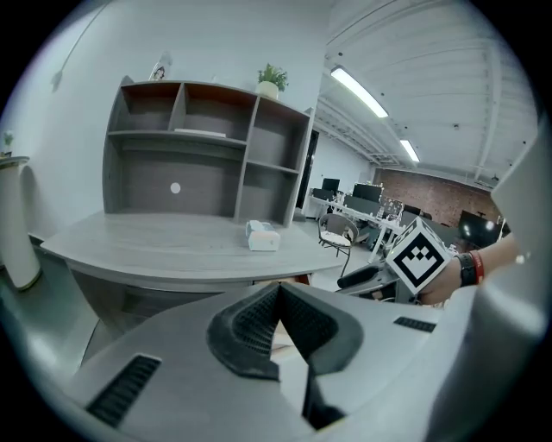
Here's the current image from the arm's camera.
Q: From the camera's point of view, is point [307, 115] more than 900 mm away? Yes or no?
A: No.
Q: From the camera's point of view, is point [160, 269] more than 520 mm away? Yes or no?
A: No.
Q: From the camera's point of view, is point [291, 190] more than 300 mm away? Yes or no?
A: Yes.
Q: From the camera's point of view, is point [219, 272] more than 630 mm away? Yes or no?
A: No.
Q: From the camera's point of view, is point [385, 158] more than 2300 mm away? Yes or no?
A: Yes.
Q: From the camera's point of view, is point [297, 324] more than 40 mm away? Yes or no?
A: Yes.
